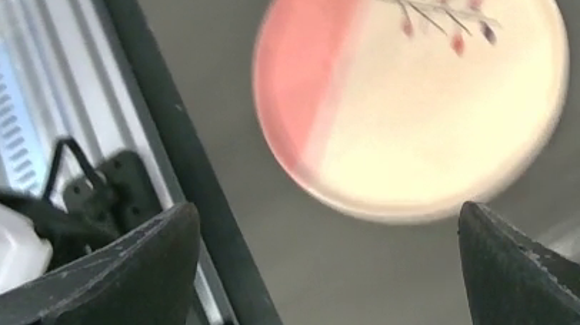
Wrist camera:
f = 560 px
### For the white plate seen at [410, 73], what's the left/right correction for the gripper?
Estimate: 5.0 centimeters to the right.

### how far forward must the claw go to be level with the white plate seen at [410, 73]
The white plate seen at [410, 73] is 19.5 centimeters ahead.

